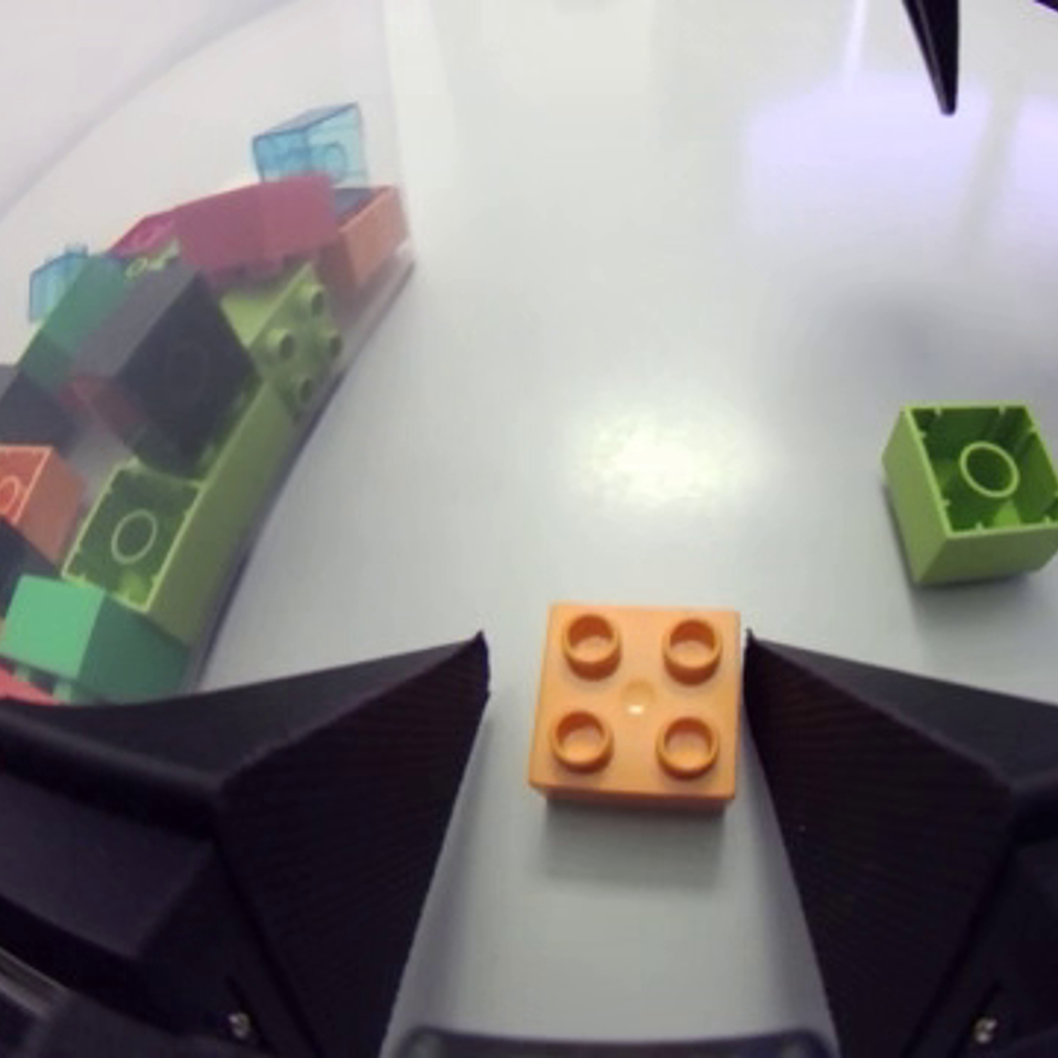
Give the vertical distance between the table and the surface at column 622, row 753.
1.8 centimeters.
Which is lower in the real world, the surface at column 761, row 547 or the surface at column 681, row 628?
The surface at column 761, row 547.
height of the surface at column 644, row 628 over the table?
2.0 centimeters.
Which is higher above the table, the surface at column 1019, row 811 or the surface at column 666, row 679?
The surface at column 1019, row 811.
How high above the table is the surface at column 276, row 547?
0.0 centimeters.
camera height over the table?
12.0 centimeters.
